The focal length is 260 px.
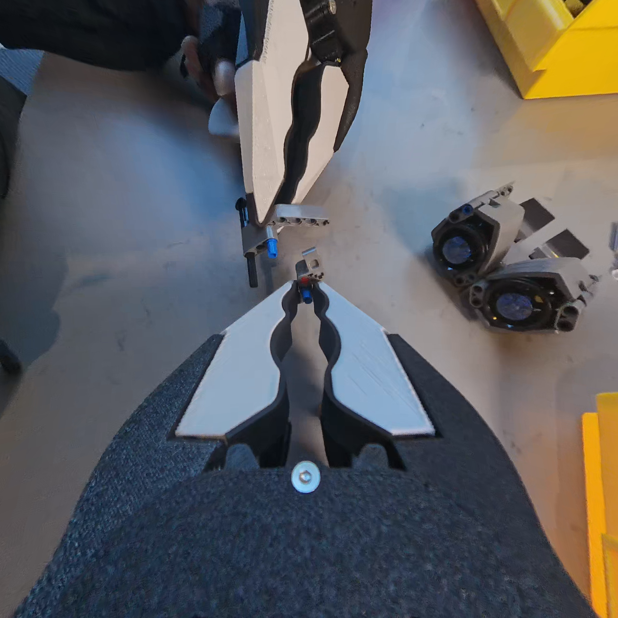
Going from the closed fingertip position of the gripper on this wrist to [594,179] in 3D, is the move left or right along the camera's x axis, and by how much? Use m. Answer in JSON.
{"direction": "right", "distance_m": 0.226}

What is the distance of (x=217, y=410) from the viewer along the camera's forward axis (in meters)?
0.068

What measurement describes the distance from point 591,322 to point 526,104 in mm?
195

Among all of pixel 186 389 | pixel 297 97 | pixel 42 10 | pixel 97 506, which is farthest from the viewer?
pixel 42 10

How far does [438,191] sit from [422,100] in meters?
0.093

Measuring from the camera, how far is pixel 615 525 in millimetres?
112

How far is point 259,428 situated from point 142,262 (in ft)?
0.507

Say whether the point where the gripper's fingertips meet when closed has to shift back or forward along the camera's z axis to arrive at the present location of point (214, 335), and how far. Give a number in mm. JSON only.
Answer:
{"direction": "back", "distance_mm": 59}

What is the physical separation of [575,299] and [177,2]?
307 millimetres

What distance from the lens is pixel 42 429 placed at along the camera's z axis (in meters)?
0.141

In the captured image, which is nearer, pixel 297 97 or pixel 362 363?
pixel 362 363

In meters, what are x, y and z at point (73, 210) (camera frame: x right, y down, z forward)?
(-0.162, -0.068, 0.179)

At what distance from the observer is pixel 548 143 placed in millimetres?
215

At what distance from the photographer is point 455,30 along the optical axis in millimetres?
251

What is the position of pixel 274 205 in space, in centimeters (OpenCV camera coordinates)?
(-1.9, -5.7, 14.1)

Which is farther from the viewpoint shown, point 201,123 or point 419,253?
point 201,123

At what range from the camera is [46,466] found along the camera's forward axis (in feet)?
0.446

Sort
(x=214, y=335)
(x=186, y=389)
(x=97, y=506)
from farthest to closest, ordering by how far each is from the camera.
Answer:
(x=214, y=335) → (x=186, y=389) → (x=97, y=506)

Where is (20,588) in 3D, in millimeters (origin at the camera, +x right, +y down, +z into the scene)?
(-135, 131, 121)

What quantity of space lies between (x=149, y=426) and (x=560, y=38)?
0.322 m

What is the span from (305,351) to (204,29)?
0.167 metres

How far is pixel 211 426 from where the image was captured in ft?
0.212

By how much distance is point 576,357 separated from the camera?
0.165 metres

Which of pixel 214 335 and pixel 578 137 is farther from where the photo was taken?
pixel 578 137

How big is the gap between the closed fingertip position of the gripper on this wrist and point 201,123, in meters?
0.167

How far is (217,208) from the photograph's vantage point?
7.27 inches

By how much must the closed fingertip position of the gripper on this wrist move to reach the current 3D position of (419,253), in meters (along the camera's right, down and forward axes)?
(0.077, -0.025, 0.029)
